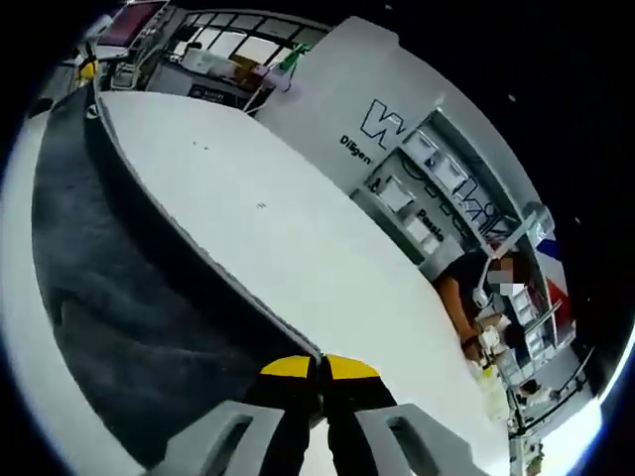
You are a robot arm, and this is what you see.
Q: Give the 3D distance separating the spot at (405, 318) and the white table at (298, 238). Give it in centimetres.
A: Around 31.0 centimetres
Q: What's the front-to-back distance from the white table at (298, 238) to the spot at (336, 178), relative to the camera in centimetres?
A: Around 208.8 centimetres
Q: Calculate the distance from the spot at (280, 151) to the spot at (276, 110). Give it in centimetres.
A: Around 214.3 centimetres
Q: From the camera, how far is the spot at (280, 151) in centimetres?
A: Around 70.9 centimetres
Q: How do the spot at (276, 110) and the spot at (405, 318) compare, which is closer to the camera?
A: The spot at (405, 318)
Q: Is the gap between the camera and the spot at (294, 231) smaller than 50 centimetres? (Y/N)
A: Y
